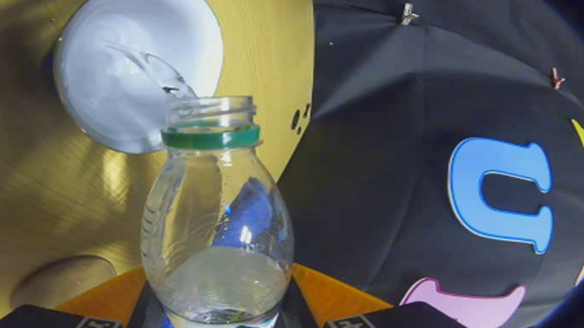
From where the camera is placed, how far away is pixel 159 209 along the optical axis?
88mm

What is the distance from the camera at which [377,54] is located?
0.602m

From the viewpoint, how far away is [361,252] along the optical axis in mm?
506

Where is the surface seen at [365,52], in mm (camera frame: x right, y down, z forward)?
(202, -309, 612)

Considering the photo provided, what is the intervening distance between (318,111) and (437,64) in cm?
35.8

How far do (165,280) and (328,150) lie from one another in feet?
1.913

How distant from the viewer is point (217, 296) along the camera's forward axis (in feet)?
0.300

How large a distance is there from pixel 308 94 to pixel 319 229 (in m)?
0.362

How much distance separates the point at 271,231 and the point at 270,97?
35.6 cm

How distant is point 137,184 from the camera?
185 millimetres

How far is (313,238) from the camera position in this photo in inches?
21.36

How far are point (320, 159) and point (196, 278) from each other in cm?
57.5

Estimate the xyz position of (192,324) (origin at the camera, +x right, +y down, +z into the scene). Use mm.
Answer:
(-39, 83, 95)

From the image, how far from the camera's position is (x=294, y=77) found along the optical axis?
501 mm

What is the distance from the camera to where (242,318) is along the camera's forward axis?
0.099 metres

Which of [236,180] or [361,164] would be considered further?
[361,164]

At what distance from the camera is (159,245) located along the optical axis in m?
0.087

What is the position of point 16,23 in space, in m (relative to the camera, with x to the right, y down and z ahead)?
(-0.116, -0.077, 0.055)

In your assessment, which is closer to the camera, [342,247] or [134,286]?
[134,286]

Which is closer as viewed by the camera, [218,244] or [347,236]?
[218,244]

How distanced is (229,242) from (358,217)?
0.522 metres
